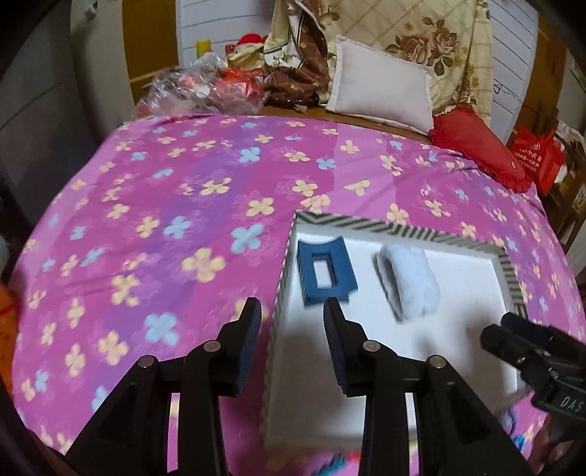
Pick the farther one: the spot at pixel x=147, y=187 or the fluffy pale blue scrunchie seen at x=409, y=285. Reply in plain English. the spot at pixel x=147, y=187
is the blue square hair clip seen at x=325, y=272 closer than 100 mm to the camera no
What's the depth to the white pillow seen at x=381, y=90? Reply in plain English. 594 mm from the camera.
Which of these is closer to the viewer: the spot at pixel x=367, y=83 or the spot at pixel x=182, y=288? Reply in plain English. The spot at pixel x=182, y=288, I think.
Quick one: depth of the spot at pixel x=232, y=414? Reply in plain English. The camera is 148 mm from the spot at pixel x=232, y=414.
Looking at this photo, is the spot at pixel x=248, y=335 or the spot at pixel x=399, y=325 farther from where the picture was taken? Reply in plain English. The spot at pixel x=399, y=325 lies farther out.
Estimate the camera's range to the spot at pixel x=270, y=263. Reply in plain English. Maybe 245 mm.
